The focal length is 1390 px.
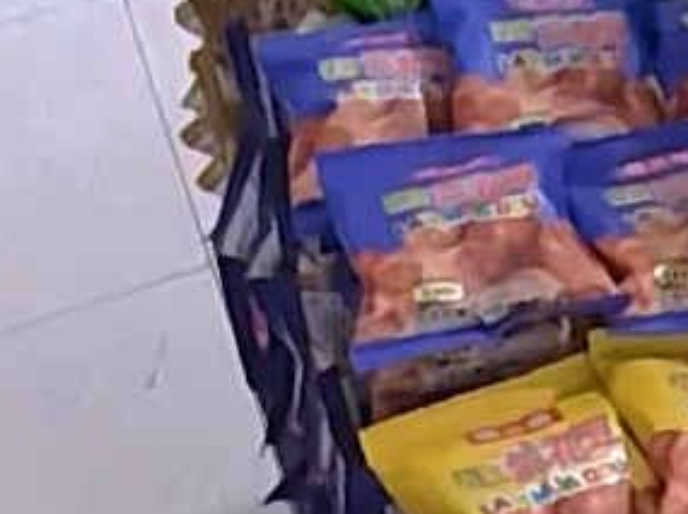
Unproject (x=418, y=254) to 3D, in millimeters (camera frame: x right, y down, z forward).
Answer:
(23, -1, 428)

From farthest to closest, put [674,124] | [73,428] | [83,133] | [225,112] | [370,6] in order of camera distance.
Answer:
[83,133]
[73,428]
[225,112]
[370,6]
[674,124]

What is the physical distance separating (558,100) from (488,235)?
76mm

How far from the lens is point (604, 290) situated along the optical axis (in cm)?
42.6

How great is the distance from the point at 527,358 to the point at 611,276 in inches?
1.48

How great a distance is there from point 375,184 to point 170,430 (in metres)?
1.32

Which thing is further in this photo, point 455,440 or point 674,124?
point 674,124

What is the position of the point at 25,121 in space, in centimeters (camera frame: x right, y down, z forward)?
(-47.7, -20.3, 213.1)

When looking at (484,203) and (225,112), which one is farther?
(225,112)

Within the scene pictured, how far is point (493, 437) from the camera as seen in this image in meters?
0.42

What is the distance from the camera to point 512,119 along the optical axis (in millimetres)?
481

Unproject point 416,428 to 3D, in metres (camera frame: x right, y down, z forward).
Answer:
(0.022, 0.052, 0.420)

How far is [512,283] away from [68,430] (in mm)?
1384

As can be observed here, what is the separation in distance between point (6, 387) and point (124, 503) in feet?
0.76

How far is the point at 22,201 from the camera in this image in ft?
7.00

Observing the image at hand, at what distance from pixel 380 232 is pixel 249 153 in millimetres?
221

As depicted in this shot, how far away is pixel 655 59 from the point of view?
0.53 meters

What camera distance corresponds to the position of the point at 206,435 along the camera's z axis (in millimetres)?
1738

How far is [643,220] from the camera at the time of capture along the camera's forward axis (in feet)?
1.48

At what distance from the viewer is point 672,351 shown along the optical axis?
0.43 meters

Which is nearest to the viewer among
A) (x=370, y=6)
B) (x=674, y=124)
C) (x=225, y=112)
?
(x=674, y=124)

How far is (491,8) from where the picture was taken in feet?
1.66

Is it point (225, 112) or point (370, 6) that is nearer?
point (370, 6)
